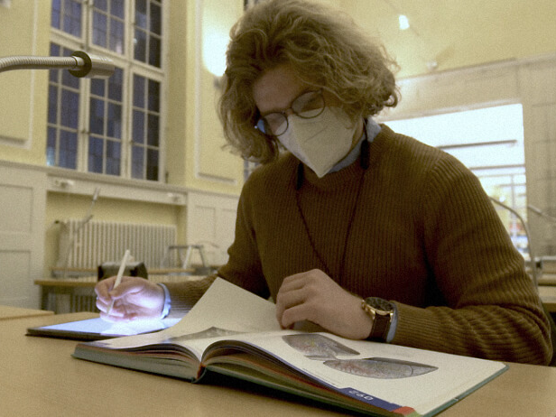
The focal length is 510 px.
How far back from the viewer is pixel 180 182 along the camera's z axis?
211 inches

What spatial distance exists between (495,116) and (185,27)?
4787mm

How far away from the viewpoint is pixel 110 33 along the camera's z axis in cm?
497

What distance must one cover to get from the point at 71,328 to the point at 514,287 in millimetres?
771

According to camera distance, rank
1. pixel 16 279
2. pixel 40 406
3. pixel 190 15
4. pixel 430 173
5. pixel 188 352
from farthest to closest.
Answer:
pixel 190 15 > pixel 16 279 > pixel 430 173 > pixel 188 352 > pixel 40 406

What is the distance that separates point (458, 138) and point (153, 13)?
5.61 meters

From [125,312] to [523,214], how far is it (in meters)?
7.70

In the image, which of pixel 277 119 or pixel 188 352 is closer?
pixel 188 352

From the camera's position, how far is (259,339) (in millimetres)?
606

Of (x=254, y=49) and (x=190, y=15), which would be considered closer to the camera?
(x=254, y=49)

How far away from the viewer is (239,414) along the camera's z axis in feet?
1.58

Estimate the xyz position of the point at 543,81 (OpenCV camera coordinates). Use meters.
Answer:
(3.21, -1.53, 6.18)

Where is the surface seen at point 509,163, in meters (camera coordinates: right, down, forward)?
(4.56, -0.88, 10.08)

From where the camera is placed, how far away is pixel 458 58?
6.78 metres

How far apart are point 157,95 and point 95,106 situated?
866 mm

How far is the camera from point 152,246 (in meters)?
4.98

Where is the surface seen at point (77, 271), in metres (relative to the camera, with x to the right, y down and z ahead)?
(-1.53, 0.48, 3.93)

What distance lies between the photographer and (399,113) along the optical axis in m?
7.43

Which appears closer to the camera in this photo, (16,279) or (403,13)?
(16,279)

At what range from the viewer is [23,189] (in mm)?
3847

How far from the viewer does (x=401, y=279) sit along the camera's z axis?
1.03 m

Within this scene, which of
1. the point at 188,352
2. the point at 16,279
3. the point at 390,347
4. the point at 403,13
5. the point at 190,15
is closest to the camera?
the point at 188,352

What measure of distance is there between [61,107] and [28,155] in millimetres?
749
